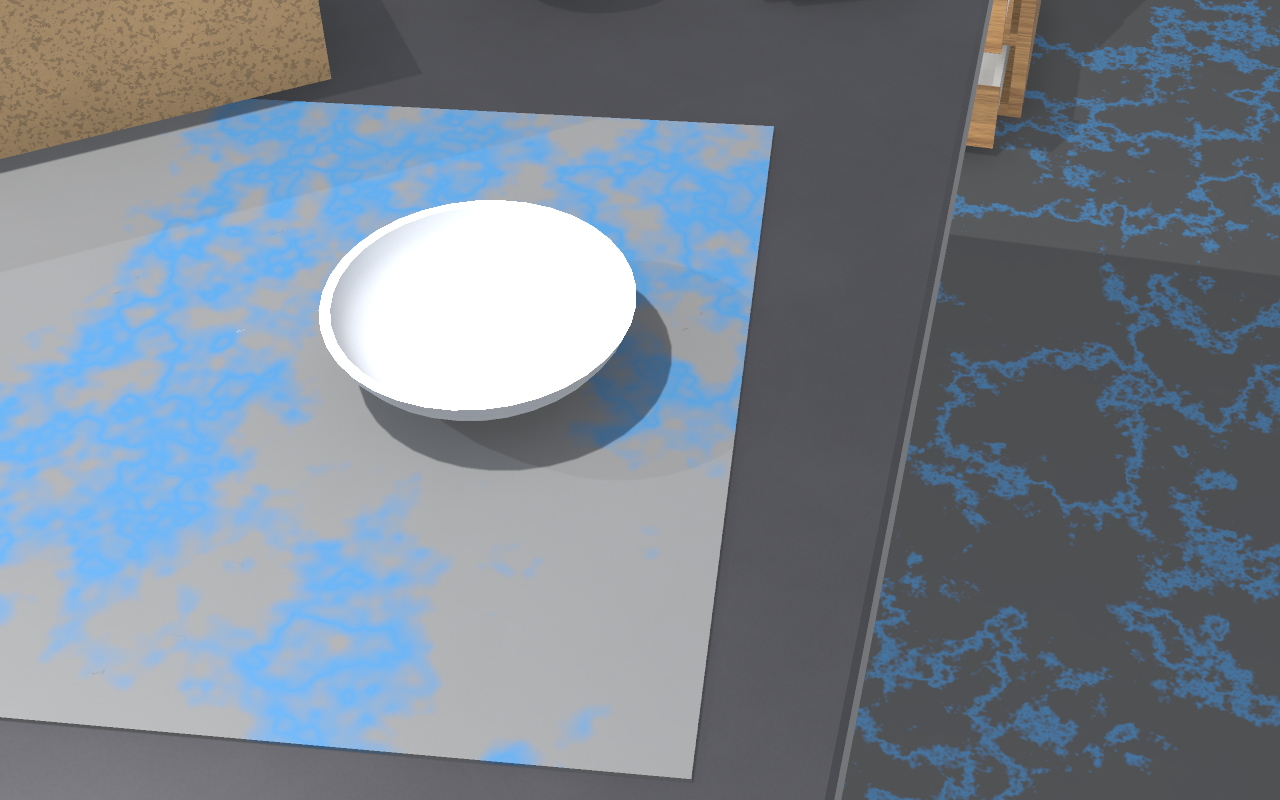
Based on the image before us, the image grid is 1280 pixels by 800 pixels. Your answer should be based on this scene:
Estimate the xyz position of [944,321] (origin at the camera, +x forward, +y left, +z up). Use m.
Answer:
(1.913, -0.304, 0.078)

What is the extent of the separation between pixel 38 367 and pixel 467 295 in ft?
0.395

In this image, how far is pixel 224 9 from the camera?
598mm

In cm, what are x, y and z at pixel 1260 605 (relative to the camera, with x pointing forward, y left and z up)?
(164.2, -53.2, -17.6)

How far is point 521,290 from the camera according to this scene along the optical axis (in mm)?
543

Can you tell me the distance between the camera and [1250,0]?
2.310 metres

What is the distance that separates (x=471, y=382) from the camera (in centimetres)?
51.8

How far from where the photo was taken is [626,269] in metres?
0.524

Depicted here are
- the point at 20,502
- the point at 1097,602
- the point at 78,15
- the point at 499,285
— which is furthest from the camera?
the point at 1097,602

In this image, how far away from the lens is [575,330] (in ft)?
1.739

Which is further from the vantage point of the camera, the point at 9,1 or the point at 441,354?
the point at 9,1

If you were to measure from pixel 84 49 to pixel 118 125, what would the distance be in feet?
0.099

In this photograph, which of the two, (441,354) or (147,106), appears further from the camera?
(147,106)

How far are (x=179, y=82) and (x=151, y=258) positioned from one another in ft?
0.241

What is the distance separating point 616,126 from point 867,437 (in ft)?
0.506

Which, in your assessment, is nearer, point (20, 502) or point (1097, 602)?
point (20, 502)

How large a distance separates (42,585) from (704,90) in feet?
0.875

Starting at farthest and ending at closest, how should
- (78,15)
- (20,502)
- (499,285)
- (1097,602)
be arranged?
1. (1097,602)
2. (78,15)
3. (499,285)
4. (20,502)

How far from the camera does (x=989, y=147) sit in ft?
6.840

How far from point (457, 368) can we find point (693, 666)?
118 mm

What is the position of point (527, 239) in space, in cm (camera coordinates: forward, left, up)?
(54.6, 3.2, 4.6)

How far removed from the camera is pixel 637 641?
0.458 metres

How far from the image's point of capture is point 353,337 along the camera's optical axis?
520 millimetres
